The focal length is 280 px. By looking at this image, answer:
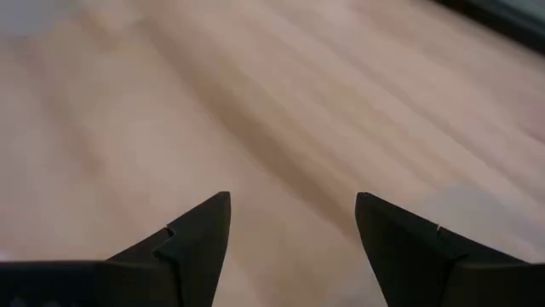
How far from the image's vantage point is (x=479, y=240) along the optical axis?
19.9 centimetres

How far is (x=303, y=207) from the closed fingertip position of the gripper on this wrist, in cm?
11.6

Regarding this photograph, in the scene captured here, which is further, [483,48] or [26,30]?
[26,30]

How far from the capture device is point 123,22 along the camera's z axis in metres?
0.343

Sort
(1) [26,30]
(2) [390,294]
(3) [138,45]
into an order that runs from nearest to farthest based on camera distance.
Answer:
1. (2) [390,294]
2. (3) [138,45]
3. (1) [26,30]

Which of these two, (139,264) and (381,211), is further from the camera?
(381,211)

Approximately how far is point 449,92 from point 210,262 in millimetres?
267

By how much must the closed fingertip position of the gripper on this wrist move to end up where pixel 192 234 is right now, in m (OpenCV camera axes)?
(-0.030, 0.002, -0.038)

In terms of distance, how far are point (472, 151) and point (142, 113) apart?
11.89 inches

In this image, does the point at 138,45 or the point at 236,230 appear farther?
the point at 138,45

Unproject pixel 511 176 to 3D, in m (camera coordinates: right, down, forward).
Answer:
(0.190, 0.016, 0.217)

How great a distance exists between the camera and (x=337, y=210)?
0.218 metres

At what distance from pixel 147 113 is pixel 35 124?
12.2 centimetres

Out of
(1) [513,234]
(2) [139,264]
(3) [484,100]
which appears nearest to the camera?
(2) [139,264]

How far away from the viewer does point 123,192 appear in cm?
24.3

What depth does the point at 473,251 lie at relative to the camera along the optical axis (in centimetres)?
6.3

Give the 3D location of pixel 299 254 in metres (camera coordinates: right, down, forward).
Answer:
(0.021, 0.073, 0.206)

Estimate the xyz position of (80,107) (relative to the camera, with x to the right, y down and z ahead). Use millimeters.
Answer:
(-200, -52, 290)

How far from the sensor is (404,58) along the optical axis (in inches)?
10.89

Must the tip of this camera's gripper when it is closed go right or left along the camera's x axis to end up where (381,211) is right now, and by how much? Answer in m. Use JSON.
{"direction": "right", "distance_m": 0.024}

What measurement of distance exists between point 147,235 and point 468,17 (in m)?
0.382

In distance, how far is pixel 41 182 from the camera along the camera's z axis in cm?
25.5

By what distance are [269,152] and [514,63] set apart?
24.9cm

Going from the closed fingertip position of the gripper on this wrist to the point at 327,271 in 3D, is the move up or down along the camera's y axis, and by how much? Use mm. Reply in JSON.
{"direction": "down", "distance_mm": 65}

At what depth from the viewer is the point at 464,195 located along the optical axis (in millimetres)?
213

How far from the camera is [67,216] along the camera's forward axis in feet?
0.780

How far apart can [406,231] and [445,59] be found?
0.266 metres
